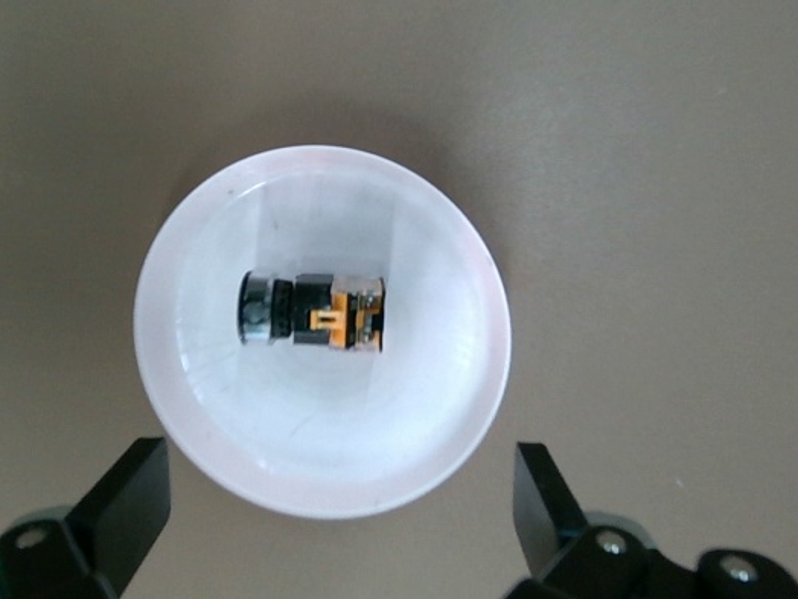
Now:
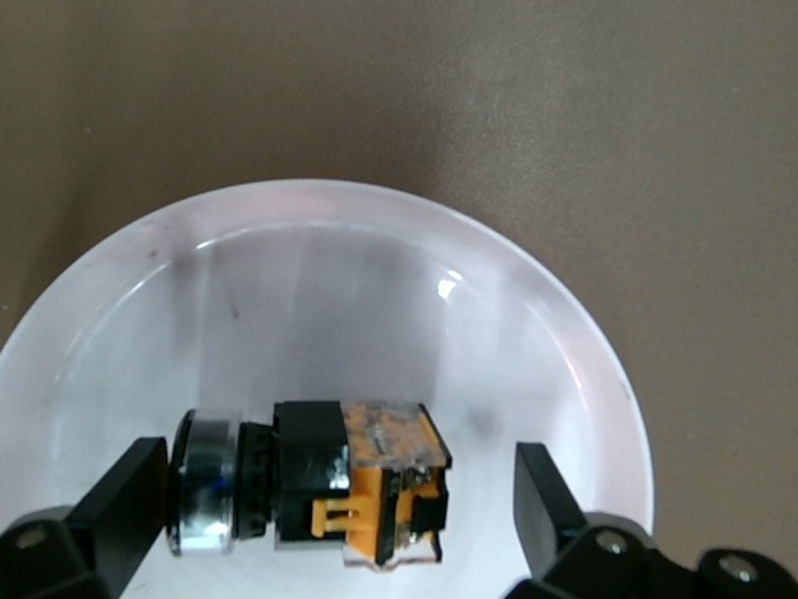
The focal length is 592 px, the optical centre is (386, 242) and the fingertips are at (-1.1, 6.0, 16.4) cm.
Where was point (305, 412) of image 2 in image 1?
[312, 277]
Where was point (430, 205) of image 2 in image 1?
[384, 161]
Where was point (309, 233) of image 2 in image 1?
[316, 178]
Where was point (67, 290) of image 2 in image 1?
[185, 212]
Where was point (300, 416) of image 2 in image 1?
[309, 279]
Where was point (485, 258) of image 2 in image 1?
[415, 192]
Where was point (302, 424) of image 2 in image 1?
[308, 280]
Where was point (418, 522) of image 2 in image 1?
[368, 327]
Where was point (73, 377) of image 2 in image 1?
[188, 263]
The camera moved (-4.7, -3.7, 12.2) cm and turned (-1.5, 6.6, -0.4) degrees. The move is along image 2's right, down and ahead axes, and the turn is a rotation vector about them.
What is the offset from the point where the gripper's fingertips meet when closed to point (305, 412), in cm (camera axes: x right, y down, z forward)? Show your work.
In image 1: (312, 277)
Lens distortion: small
With the camera's turn undone = (312, 277) rotated by (1.5, -6.6, 0.4) degrees = (241, 261)
Parallax in y = 261 - 412 = -151 px
Pixels from centre = 261 - 242 = 19 px
Depth = (focal length × move down - pixels from centre × move ahead) / parallax = (592 × (-3.7) - 19 × 12.2) / (-151) = (-2190.4 - 231.8) / (-151) = -2422.2 / (-151) = 16.0 cm
Right of the camera = (x - centre x) × depth / focal length = (305 - 386) × 16.0 / 592 = -2.2 cm
Down from the camera = (y - centre y) × depth / focal length = (412 - 242) × 16.0 / 592 = 4.6 cm
Offset = (right, down, depth) - fingertips = (-2.2, 4.6, 16.0) - (-1.1, 6.0, 16.4) = (-1.1, -1.4, -0.4) cm
Would the fingertips close on that exact spot? maybe
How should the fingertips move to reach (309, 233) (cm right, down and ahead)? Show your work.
In image 1: (316, 178)
Lens distortion: small
With the camera's turn undone = (316, 178) rotated by (1.5, -6.6, 0.4) degrees = (246, 160)
Parallax in y = 160 - 233 = -73 px
Pixels from centre = 160 - 242 = -82 px
Depth = (focal length × move down - pixels from centre × move ahead) / parallax = (592 × (-3.7) - (-82) × 12.2) / (-73) = (-2190.4 - (-1000.4)) / (-73) = -1190 / (-73) = 16.3 cm
Right of the camera = (x - centre x) × depth / focal length = (309 - 386) × 16.3 / 592 = -2.1 cm
Down from the camera = (y - centre y) × depth / focal length = (233 - 242) × 16.3 / 592 = -0.2 cm
Offset = (right, down, depth) - fingertips = (-2.1, -0.2, 16.3) - (-1.1, 6.0, 16.4) = (-1.0, -6.2, -0.1) cm
Would the fingertips close on that exact spot? no
